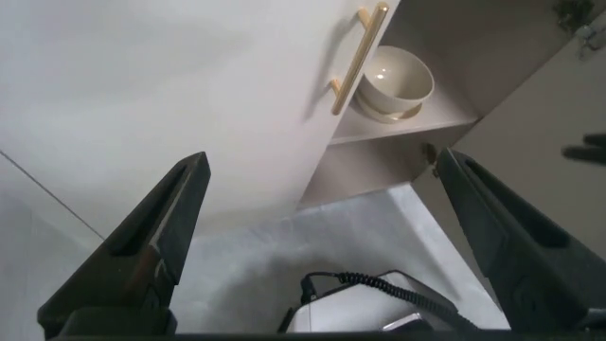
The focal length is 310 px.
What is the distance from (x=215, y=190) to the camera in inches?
20.88

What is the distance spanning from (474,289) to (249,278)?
65.6cm

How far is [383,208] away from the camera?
3.166 feet

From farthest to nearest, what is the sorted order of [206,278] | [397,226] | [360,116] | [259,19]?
[397,226]
[206,278]
[360,116]
[259,19]

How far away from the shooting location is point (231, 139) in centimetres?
41.3

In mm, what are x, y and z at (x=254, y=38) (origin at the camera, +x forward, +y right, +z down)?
(290, -44, -127)

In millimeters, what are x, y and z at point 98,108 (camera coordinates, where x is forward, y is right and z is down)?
(299, -197, -63)

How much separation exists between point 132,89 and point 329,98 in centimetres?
23.2

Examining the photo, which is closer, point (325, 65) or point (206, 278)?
point (325, 65)

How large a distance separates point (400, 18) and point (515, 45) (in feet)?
0.99

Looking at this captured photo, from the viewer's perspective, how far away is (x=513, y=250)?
88 millimetres

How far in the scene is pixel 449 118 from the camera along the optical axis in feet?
2.12

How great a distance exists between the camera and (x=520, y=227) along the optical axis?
0.09m

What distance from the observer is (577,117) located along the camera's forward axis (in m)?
0.51

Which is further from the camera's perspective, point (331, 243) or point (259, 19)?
point (331, 243)

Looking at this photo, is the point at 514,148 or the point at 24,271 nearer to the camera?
the point at 24,271

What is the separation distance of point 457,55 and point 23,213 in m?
0.83

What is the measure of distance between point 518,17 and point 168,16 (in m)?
0.61

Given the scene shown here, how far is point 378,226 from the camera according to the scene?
93.2 cm

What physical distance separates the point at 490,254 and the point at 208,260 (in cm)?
76.3

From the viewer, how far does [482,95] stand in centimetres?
65.1

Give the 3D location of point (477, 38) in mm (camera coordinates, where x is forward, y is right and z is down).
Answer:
(638, 367, -282)

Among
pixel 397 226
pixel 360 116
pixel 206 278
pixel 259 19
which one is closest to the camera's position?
pixel 259 19
